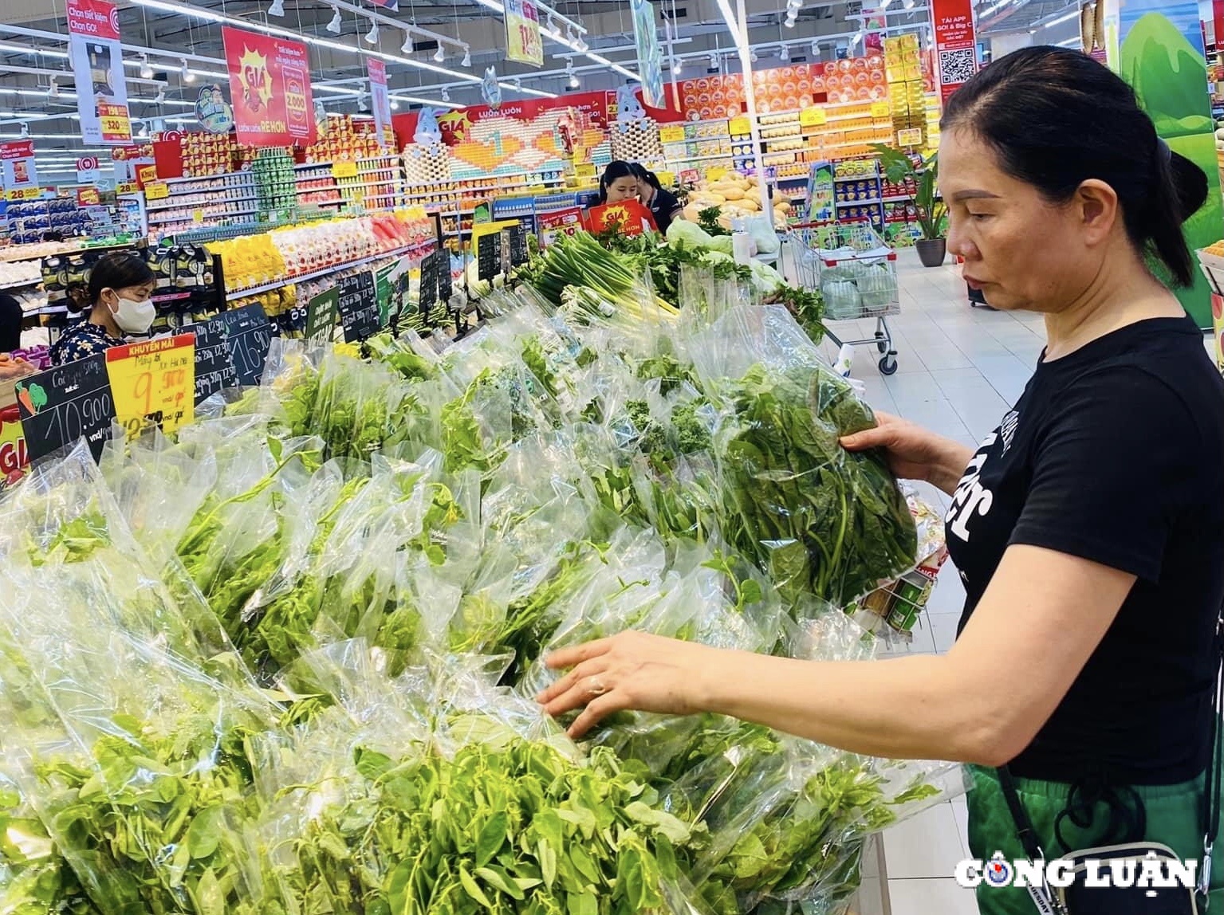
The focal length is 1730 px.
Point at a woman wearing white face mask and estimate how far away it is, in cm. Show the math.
Pixel: (110, 308)
Edge pixels: (61, 365), (144, 263)
Size in the image = √((144 − 61)² + (365 − 263)²) = 132 px
Physical size ≈ 34.9 cm
Distance from the camera = focal length × physical size ÷ size in the image = 1730 × 34.9 ÷ 132 = 457.4 cm
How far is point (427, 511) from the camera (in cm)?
272.0
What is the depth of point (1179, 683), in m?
2.519
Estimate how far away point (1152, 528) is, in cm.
242.6
